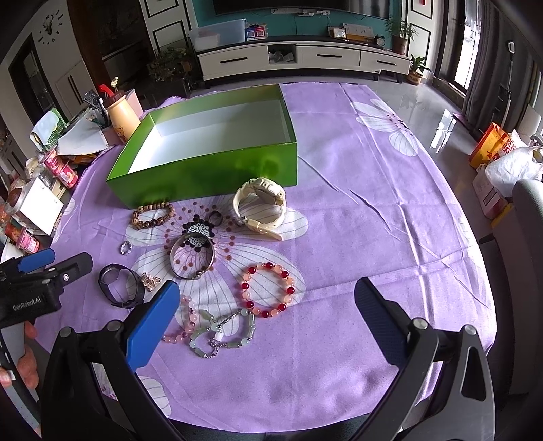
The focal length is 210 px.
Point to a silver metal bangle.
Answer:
(191,259)

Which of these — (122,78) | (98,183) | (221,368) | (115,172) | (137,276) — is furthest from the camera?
(122,78)

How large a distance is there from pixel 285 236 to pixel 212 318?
0.412 feet

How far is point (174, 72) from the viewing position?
1.447 meters

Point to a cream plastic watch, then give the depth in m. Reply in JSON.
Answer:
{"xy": [259, 203], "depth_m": 0.274}

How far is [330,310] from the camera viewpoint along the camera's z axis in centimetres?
19.2

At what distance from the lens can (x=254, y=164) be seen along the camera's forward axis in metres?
0.243

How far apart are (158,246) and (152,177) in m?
0.093

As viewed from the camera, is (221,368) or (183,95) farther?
(183,95)

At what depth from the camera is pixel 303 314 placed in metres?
0.194

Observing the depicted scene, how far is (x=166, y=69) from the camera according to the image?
137.7 cm

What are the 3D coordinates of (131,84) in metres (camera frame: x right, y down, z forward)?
(-2.106, -2.101, 2.182)

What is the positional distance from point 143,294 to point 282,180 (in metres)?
0.233

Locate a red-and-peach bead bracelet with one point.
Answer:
(267, 288)

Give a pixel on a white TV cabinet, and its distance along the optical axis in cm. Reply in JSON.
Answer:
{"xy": [299, 57], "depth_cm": 138.6}

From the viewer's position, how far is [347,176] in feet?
0.939

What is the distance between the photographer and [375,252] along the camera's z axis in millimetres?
219

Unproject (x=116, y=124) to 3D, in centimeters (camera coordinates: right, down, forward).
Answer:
(-37.4, -23.8, 37.3)

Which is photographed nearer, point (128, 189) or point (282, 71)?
point (128, 189)

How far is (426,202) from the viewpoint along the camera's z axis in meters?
0.247

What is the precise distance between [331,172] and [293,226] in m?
0.109

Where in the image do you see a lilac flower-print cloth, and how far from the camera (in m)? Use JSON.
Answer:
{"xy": [356, 210], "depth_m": 0.253}
